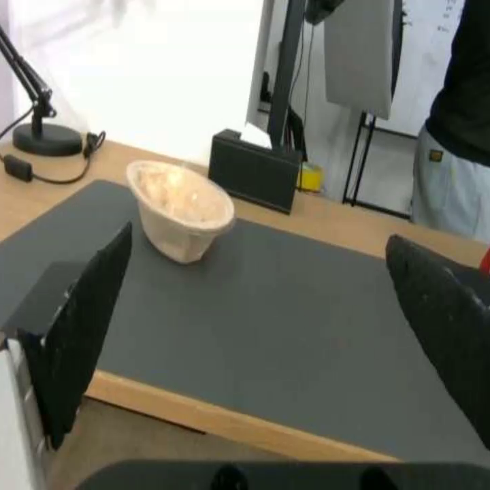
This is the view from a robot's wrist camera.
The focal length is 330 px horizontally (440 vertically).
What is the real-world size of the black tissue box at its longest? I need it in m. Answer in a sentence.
The object referred to as the black tissue box is roughly 0.195 metres long.
